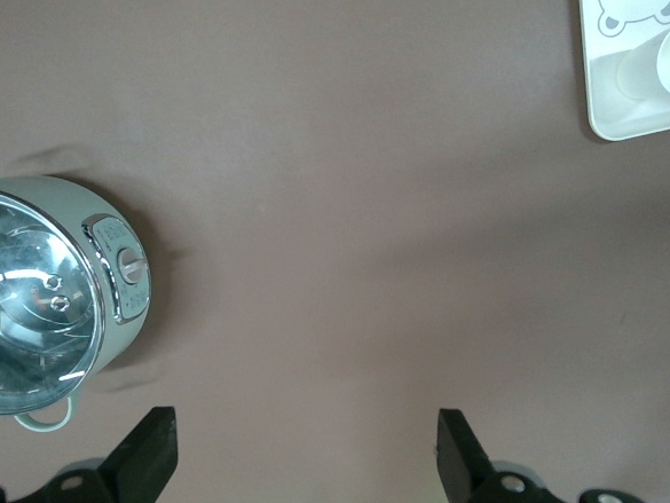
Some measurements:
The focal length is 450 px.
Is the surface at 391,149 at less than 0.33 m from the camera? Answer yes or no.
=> No
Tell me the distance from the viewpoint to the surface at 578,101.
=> 0.531 m
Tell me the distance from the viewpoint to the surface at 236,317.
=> 0.585 m
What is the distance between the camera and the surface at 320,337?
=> 0.590 m
